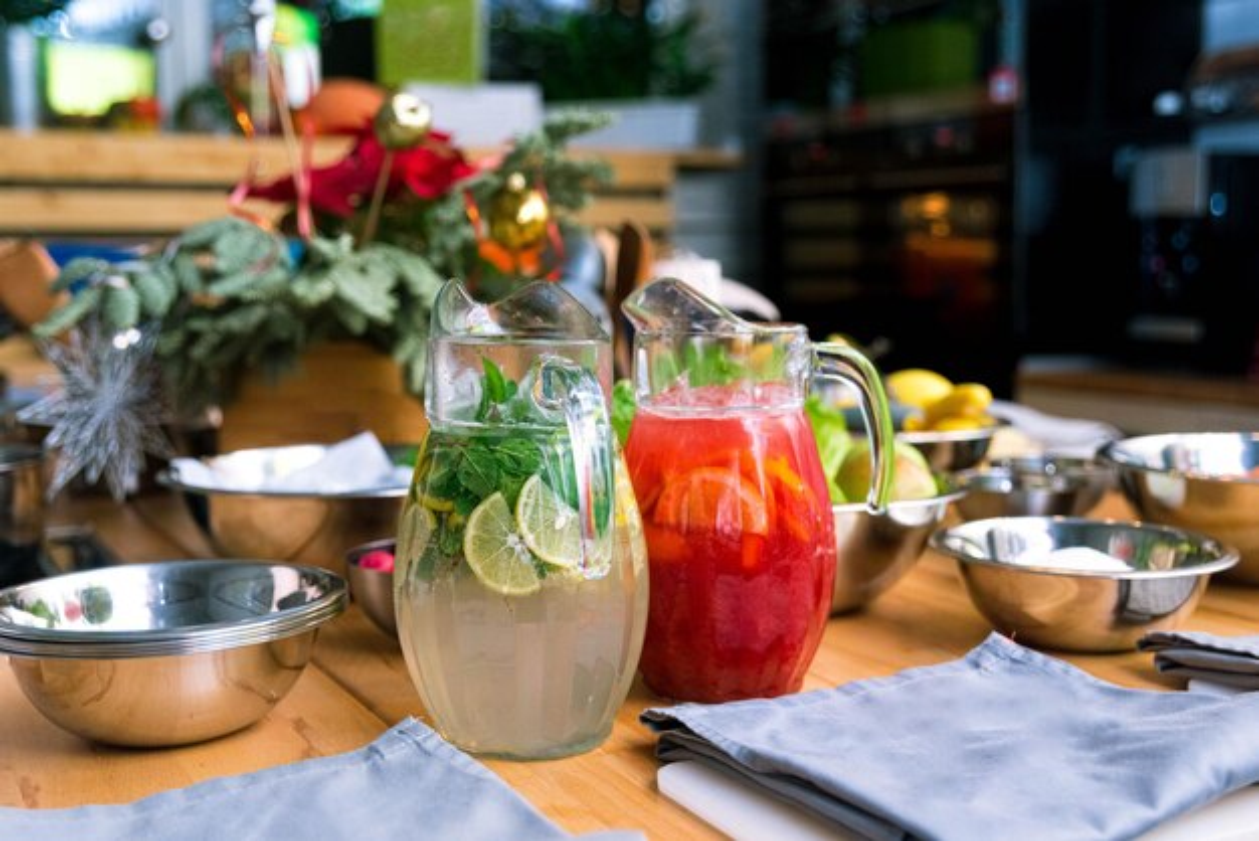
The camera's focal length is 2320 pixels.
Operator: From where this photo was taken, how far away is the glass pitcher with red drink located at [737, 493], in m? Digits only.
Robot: 1.322
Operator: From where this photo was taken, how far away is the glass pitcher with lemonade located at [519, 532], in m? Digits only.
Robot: 1.238
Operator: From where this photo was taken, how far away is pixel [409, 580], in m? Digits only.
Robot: 1.275
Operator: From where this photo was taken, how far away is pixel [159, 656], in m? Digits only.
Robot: 1.275
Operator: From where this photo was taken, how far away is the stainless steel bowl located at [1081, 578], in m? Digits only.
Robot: 1.435
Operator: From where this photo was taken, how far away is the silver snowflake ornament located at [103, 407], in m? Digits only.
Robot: 1.911
